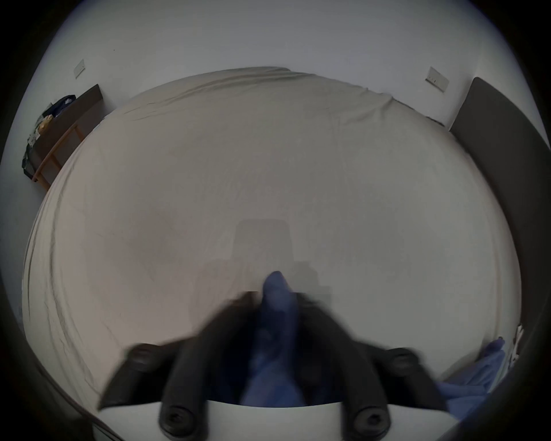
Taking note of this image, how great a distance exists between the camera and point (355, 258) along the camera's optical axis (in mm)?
135

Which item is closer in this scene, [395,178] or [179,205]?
[179,205]

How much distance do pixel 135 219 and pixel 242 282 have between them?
5.76 inches

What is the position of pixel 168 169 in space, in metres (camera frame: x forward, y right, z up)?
(0.182, -0.145, 0.070)

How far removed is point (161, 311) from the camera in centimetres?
10.2

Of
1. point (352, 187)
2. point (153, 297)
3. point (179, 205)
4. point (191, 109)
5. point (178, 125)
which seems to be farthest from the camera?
point (191, 109)

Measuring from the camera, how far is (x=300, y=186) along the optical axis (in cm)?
17.3

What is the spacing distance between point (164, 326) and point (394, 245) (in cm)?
23.0

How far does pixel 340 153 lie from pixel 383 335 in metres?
0.225

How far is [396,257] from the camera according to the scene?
0.135 meters

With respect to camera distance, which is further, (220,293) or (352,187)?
(352,187)

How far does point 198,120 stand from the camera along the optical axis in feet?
0.829

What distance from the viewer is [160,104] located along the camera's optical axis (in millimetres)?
333

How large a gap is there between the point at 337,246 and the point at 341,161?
12.4 centimetres

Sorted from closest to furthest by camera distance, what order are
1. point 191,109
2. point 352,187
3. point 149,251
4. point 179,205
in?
point 149,251 < point 179,205 < point 352,187 < point 191,109

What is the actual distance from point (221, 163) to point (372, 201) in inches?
7.32

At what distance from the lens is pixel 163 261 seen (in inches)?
4.89

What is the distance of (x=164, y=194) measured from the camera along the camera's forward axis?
0.529 feet

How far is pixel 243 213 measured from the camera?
153mm

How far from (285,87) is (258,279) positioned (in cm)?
49.7

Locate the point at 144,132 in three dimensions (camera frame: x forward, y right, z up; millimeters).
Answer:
(247, -288, 196)

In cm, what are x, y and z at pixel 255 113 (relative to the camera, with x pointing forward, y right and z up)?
(26.2, -3.7, 20.2)

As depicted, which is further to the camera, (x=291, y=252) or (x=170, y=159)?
(x=170, y=159)
